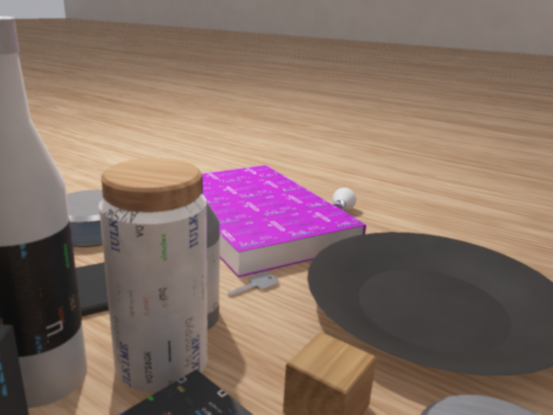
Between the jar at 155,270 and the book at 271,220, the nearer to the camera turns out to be the jar.
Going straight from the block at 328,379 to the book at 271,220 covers 26 cm.
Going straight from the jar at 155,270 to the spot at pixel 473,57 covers 260 cm.
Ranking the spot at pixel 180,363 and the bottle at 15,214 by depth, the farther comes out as the spot at pixel 180,363.
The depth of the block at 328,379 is 29 cm.
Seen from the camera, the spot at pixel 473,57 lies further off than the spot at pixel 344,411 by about 225 cm.
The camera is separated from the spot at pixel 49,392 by 31 cm.
